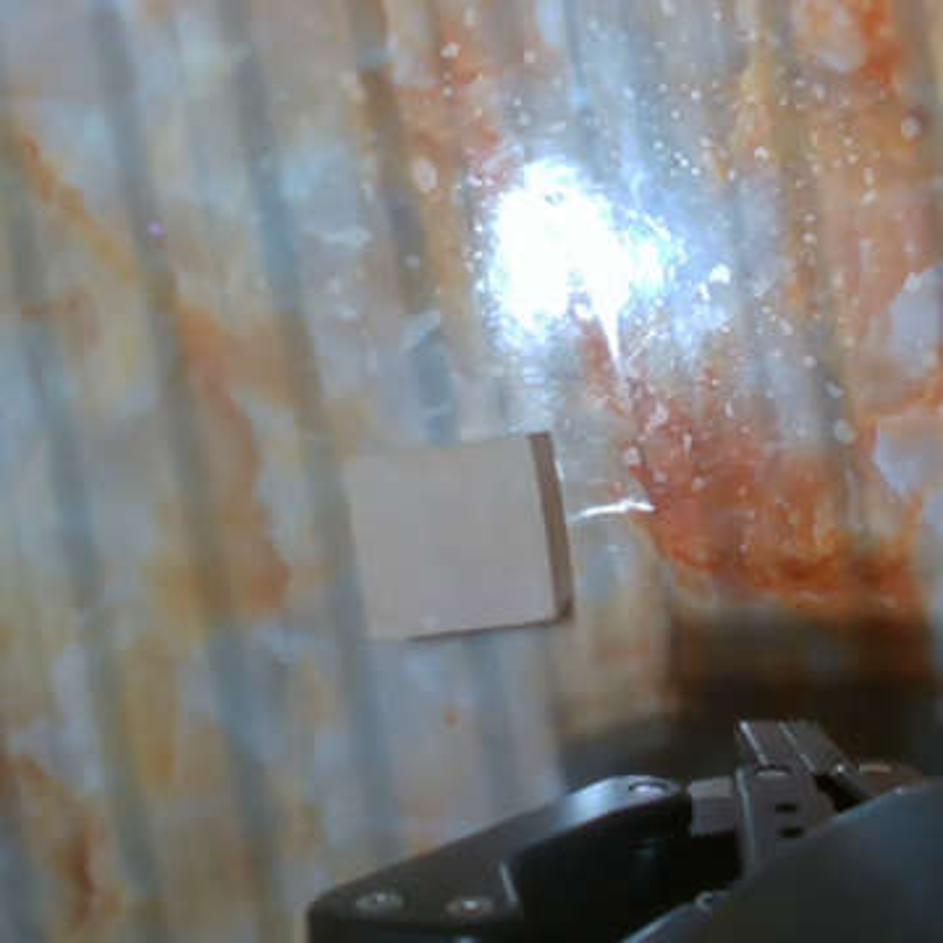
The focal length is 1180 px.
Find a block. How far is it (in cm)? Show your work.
Location: (457, 519)
Opposite edges: (447, 450), (472, 629)
Apparent size = √((472 − 447)² + (629 − 450)²) = 181 px
Physical size ≈ 5.5 cm
Distance from the camera = focal length × physical size / apparent size = 1180 × 5.5 / 181 = 35.9 cm
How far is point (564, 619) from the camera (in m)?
0.418
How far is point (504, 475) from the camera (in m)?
0.356
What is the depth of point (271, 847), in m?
0.427
